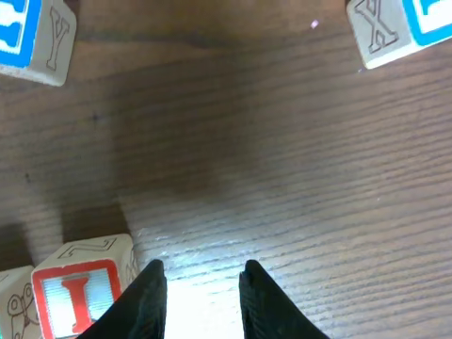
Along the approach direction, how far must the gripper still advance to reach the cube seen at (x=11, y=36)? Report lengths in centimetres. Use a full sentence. The cube seen at (x=11, y=36) lies ahead of the gripper tips, along the gripper axis, by 3.4 centimetres.
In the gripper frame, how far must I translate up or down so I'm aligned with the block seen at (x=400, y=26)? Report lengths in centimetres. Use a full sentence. In the end effector's frame, the vertical correction needed to align with the block seen at (x=400, y=26) is 7.0 centimetres up.
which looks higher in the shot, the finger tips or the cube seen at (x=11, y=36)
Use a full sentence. In the shot, the cube seen at (x=11, y=36) appears higher than the finger tips.
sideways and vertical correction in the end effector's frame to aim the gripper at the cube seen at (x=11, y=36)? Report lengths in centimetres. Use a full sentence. To line the gripper up with the cube seen at (x=11, y=36) in its own frame, it should move 5.9 centimetres to the left and 6.8 centimetres up.
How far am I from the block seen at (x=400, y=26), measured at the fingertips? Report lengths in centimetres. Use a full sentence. The straight-line distance between the gripper tips and the block seen at (x=400, y=26) is 11.1 centimetres.
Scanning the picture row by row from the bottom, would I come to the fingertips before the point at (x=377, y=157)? Yes.
